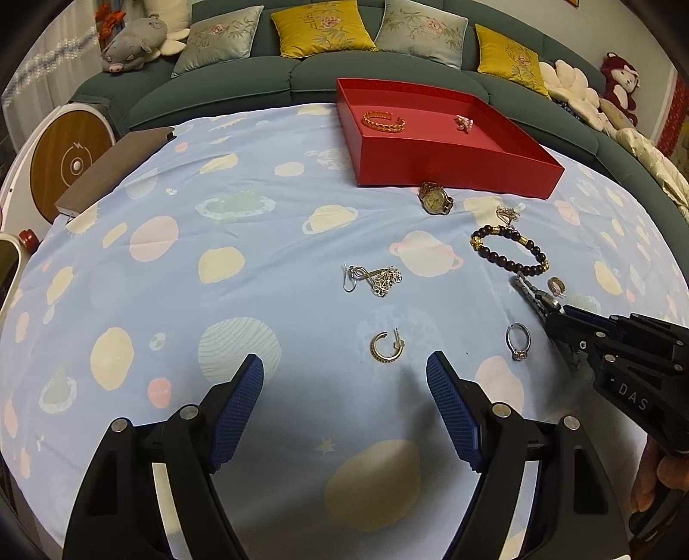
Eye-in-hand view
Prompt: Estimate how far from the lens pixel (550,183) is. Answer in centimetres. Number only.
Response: 22.1

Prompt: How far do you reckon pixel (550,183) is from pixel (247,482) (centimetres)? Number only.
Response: 37.7

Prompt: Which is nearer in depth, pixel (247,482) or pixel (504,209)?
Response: pixel (247,482)

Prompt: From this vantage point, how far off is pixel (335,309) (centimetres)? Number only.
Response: 15.7

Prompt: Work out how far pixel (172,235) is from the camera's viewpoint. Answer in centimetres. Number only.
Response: 18.7

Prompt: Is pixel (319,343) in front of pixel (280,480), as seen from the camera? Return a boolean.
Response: False

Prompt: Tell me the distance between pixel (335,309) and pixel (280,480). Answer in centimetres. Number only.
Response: 10.1

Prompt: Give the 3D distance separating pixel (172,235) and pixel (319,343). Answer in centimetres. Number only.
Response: 15.6

